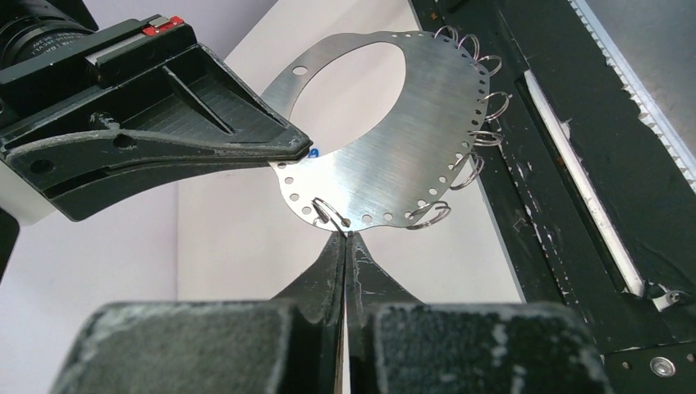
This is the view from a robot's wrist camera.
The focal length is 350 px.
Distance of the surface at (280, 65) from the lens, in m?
Looks like 0.697 metres.
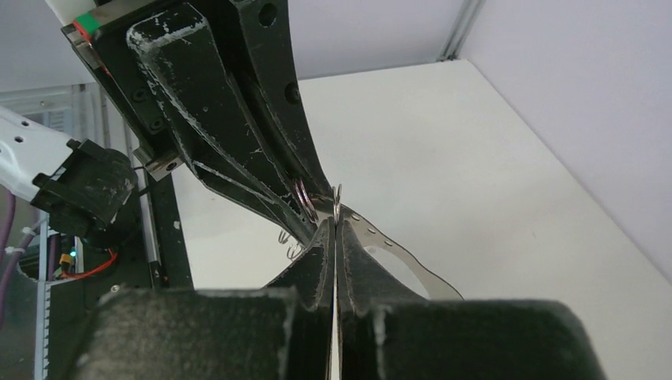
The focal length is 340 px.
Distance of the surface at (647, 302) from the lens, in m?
Looks like 0.529 metres.
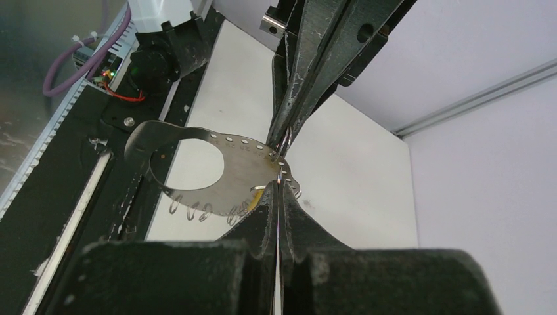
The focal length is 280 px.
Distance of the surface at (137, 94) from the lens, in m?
Looks like 0.440 metres.
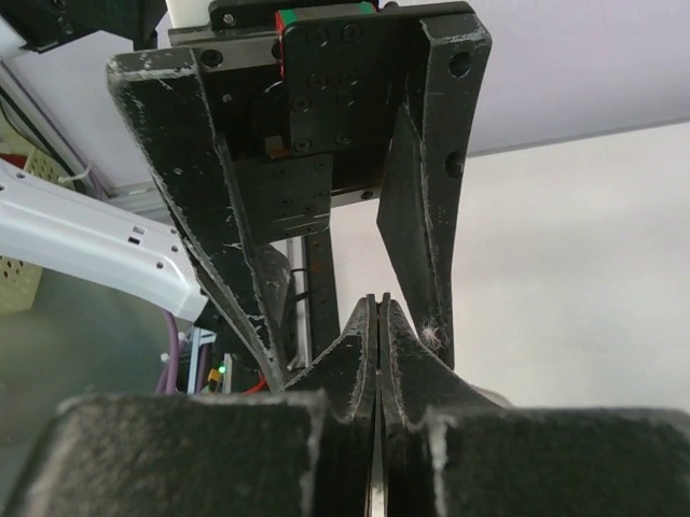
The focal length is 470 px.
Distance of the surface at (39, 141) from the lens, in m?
Looks like 0.627 metres.
